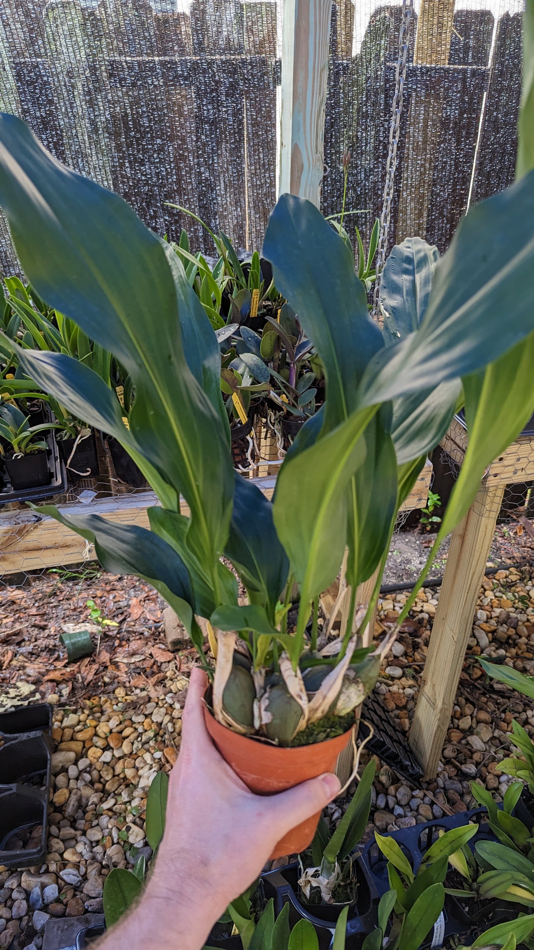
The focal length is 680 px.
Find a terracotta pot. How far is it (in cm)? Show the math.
Pixel: (276, 770)
Edge pixels: (204, 710), (318, 812)
Apparent span = sqrt((318 - 204)^2 + (812 - 710)^2) = 153 px
Real span ≈ 13.4 cm
Distance from the camera = focal length * real span / apparent span = 680 * 13.4 / 153 = 59.6 cm
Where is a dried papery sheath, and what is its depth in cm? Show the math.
Pixel: (331, 686)
Edge pixels: (312, 721), (355, 638)
Apparent span = sqrt((355 - 312)^2 + (721 - 638)^2) = 93 px
Real span ≈ 7.8 cm
Distance from the camera = focal length * real span / apparent span = 680 * 7.8 / 93 = 57.0 cm
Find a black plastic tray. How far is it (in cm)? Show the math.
Pixel: (388, 741)
Edge pixels: (363, 703), (417, 783)
Apparent span = sqrt((417 - 363)^2 + (783 - 703)^2) = 97 px
Real span ≈ 17.5 cm
Distance from the camera = focal length * real span / apparent span = 680 * 17.5 / 97 = 122.7 cm
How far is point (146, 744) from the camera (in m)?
1.32
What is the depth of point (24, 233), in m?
0.45
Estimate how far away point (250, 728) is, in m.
0.59
